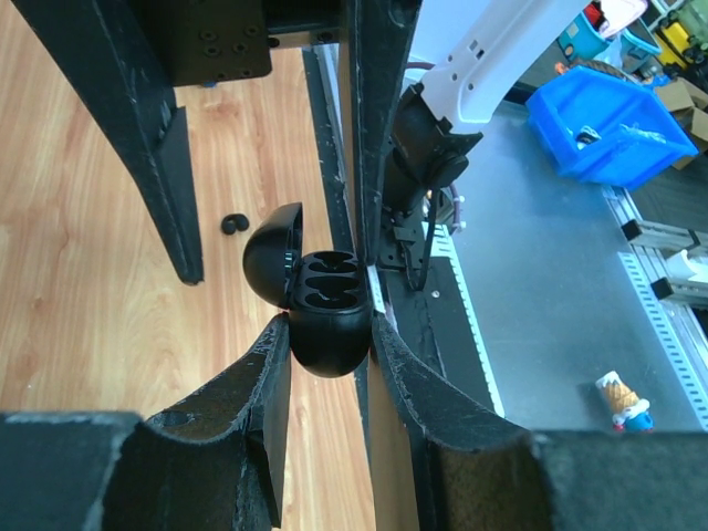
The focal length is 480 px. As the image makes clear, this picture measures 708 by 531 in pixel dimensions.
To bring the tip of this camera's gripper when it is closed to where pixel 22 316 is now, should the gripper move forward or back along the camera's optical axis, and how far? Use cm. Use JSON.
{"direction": "forward", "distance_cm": 19.2}

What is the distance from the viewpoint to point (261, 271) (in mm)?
130

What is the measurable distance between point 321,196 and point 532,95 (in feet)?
1.63

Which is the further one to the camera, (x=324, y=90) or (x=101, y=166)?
(x=324, y=90)

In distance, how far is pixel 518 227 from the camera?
2.218 ft

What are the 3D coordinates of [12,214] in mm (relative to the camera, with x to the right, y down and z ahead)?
(-277, -42, 374)

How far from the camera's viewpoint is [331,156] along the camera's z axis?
582 millimetres

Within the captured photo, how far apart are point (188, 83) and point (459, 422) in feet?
0.51

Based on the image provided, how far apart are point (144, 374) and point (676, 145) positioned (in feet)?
2.77

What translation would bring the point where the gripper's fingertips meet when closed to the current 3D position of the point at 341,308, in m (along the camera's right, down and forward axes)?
(0.004, -0.007, -0.018)

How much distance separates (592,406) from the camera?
0.56 metres

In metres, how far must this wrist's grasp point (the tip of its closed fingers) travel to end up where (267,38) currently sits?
0.10

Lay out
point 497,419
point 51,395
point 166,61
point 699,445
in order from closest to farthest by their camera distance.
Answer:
point 699,445 < point 497,419 < point 166,61 < point 51,395

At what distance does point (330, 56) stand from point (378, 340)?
65.2cm

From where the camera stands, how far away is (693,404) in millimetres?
653

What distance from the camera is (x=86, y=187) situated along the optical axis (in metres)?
0.42

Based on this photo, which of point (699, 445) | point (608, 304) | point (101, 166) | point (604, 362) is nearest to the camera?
point (699, 445)

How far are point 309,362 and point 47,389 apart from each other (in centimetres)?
28.9

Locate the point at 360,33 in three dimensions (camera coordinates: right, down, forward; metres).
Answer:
(0.001, -0.060, 0.124)

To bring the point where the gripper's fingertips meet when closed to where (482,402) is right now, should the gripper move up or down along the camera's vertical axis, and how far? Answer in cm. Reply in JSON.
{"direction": "down", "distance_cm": 12.1}

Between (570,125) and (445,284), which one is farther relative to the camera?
(570,125)

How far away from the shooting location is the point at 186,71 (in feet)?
0.55

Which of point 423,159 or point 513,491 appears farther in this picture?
point 423,159

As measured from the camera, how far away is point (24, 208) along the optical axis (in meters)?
0.38

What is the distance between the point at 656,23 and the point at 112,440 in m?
4.86

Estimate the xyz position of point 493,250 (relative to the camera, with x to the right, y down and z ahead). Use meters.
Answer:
(0.181, -0.019, 0.627)

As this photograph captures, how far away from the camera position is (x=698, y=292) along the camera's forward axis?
2.523ft
